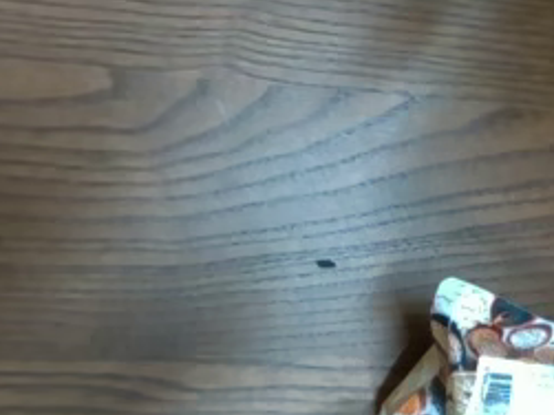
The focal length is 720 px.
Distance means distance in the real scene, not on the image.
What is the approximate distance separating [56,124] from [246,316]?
0.112m

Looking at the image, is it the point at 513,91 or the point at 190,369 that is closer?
the point at 190,369

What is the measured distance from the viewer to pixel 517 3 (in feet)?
1.108

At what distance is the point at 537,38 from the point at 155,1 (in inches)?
6.93

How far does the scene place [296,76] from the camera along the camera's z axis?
1.056ft

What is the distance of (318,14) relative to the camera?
32.4 cm

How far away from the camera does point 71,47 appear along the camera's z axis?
0.310 metres

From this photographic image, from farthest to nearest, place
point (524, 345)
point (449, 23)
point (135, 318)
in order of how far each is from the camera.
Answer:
point (449, 23)
point (135, 318)
point (524, 345)

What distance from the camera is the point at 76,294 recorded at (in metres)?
0.306

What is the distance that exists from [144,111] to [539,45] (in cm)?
18.6

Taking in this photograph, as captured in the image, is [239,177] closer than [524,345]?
No

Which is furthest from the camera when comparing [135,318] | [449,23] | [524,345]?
[449,23]

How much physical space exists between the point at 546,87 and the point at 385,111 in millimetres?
82

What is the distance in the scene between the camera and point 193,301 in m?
0.312

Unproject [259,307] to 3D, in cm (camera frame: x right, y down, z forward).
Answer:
(-0.7, 4.5, 31.6)

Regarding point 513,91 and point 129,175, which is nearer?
point 129,175

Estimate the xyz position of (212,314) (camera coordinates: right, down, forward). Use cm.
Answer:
(-2.7, 4.7, 31.3)

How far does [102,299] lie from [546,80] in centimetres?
22.7

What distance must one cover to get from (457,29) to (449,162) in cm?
6.1

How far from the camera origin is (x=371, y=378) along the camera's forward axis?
12.67 inches

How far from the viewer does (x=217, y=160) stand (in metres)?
0.316

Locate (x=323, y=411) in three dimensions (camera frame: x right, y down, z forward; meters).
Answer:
(0.021, 0.093, 0.318)

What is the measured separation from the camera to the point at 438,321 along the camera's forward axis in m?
0.276
